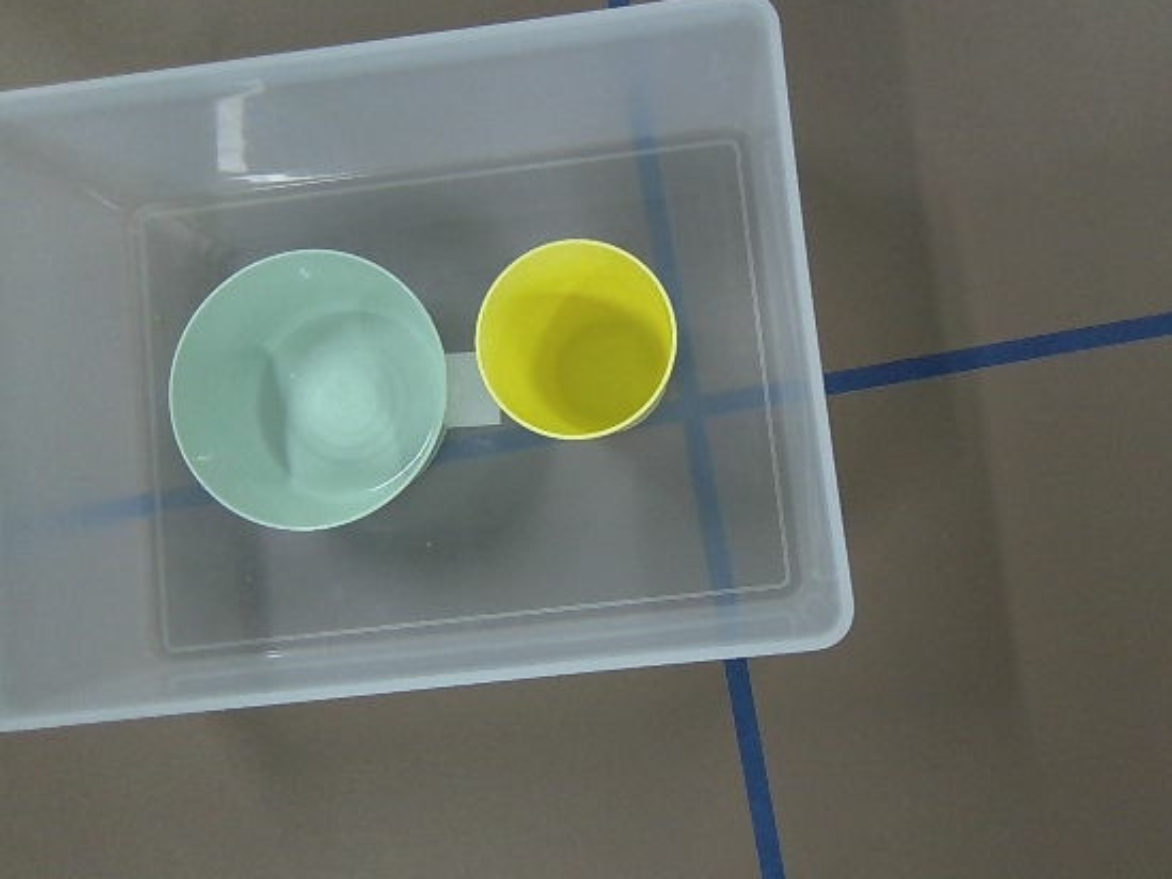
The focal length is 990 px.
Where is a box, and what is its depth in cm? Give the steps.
Pixel: (803, 350)
Edges: (363, 43), (429, 688)
Size in pixels = √((429 - 363)² + (688 - 43)²) = 648 px
Real size ≈ 23.9 cm
Depth = focal length · real size / size in pixels = 990 · 23.9 / 648 = 36.5 cm
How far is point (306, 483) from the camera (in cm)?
45.9
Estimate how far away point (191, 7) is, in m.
0.483
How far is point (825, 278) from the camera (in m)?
0.455
